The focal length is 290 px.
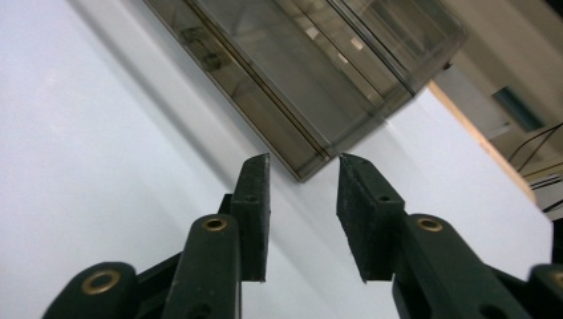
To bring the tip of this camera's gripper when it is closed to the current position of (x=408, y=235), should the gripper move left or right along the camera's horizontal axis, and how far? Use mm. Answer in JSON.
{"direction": "right", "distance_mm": 21}

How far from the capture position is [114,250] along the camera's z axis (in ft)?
0.460

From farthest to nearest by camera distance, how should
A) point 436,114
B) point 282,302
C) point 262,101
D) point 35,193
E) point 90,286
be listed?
point 436,114, point 262,101, point 282,302, point 35,193, point 90,286

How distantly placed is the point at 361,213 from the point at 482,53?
1.376 meters

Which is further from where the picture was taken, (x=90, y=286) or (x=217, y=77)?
(x=217, y=77)

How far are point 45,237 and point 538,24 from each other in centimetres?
142.0

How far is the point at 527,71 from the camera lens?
107.1 cm

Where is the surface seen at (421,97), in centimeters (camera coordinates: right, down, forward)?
(16.9, -7.4, 34.7)

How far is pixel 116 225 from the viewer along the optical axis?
0.145 meters

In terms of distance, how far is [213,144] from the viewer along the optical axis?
0.191m

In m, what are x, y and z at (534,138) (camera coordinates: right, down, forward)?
(1.026, -0.082, 1.160)

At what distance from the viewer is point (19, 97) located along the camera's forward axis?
152 mm

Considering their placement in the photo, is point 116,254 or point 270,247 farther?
point 270,247

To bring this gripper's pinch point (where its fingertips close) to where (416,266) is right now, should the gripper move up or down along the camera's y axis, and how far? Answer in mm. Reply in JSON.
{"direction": "down", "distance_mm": 17}

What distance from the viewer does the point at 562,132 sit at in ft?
3.569

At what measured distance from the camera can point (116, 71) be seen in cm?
18.4

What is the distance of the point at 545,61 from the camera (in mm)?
1032

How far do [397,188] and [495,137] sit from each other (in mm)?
1770

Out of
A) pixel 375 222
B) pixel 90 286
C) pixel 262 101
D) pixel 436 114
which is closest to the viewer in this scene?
pixel 90 286

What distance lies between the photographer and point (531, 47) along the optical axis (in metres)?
1.036

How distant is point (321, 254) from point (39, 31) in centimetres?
22.4

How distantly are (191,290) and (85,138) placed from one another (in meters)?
0.146

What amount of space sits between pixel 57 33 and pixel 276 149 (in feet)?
0.511

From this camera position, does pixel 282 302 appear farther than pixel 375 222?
Yes

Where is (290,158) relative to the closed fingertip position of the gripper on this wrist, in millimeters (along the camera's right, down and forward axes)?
(-2, -7, 90)

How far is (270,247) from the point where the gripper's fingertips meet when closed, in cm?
8.1

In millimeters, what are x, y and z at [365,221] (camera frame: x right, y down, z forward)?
(24, 17, 81)
